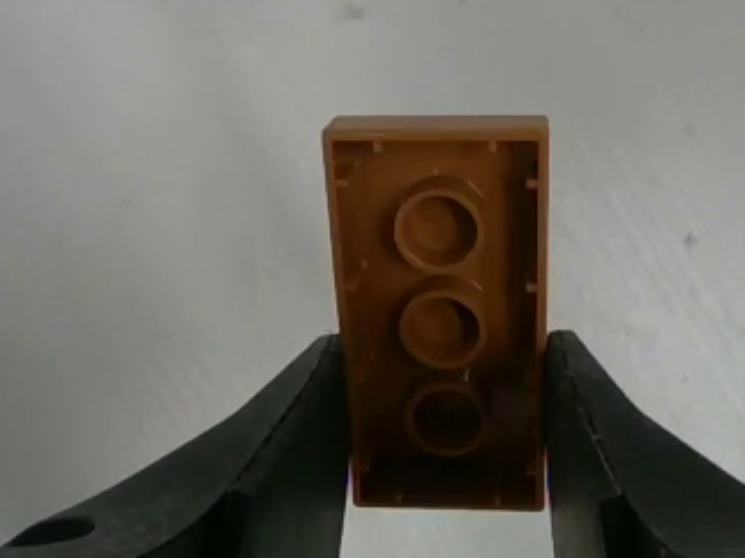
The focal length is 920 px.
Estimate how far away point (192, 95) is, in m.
0.278
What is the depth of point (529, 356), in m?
0.137
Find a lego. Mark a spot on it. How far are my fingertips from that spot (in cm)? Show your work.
Where the fingertips would meet: pixel (450, 355), depth ≈ 14.9 cm
Lego: pixel (439, 197), depth ≈ 13.0 cm
Ahead = object depth - fingertip depth = 13.0 - 14.9 = -1.9 cm
Right of the fingertips ≈ -0.1 cm
Down from the fingertips ≈ -2.5 cm
Distance = √(ahead² + right² + down²) = √((-1.9)² + (-0.1)² + (-2.5)²) = 3.1 cm
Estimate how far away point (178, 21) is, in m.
0.279
